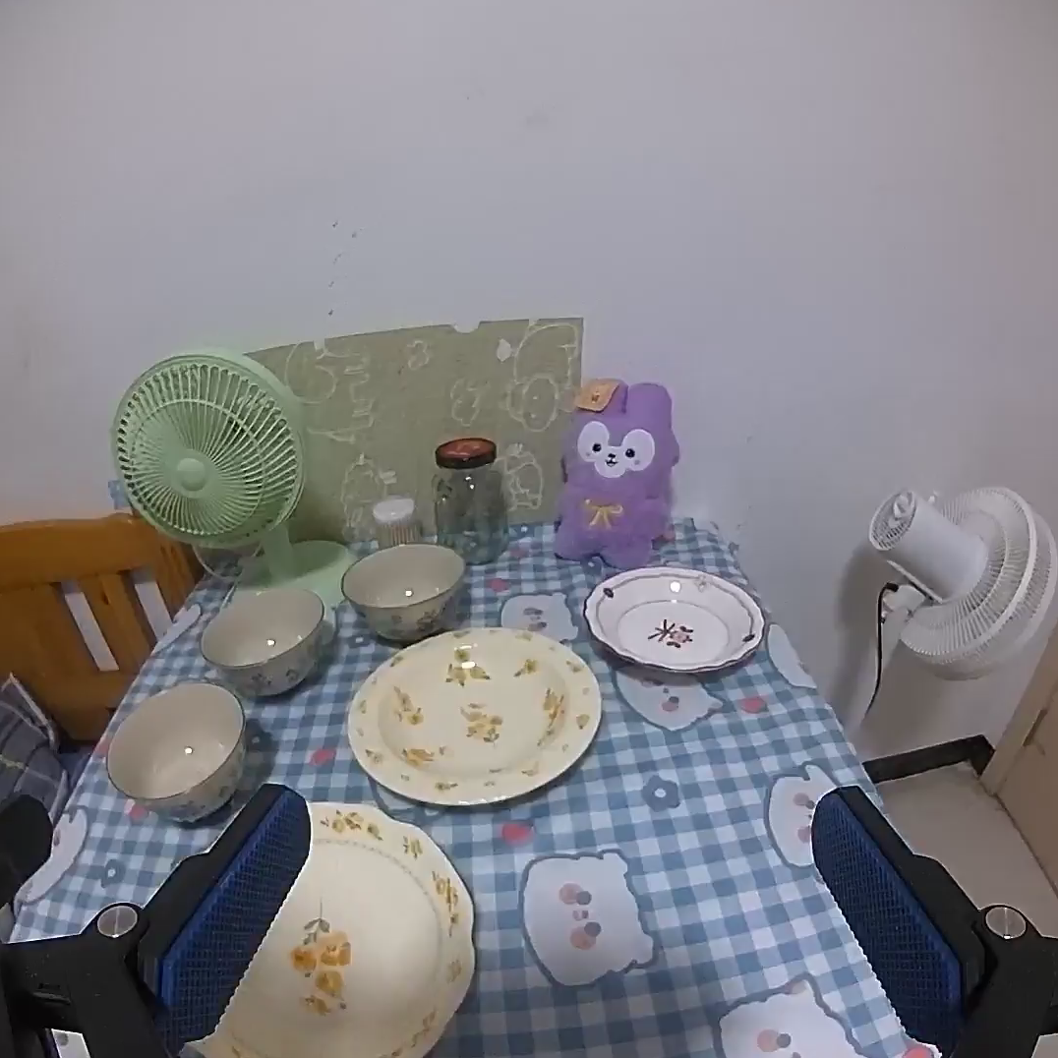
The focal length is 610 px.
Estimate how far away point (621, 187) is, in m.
0.572
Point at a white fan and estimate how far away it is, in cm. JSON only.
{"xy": [976, 553], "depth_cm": 67.6}
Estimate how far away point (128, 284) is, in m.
0.537
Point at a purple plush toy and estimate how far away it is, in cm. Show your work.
Position in the image: (616, 504)
Endpoints: (565, 468), (670, 479)
Size in the image = sqrt((670 - 565)^2 + (479 - 468)^2) = 106 px
Real size ≈ 12.3 cm
Distance = focal length * real size / size in the image = 610 * 12.3 / 106 = 70.8 cm
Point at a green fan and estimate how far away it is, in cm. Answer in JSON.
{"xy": [206, 433], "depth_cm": 46.6}
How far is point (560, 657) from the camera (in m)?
0.530
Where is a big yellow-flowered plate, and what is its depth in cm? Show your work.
Position in the image: (485, 713)
Endpoints: (350, 742), (600, 692)
Size in the image = sqrt((600 - 350)^2 + (742 - 692)^2) = 255 px
Real size ≈ 20.5 cm
Distance = focal length * real size / size in the image = 610 * 20.5 / 255 = 49.0 cm
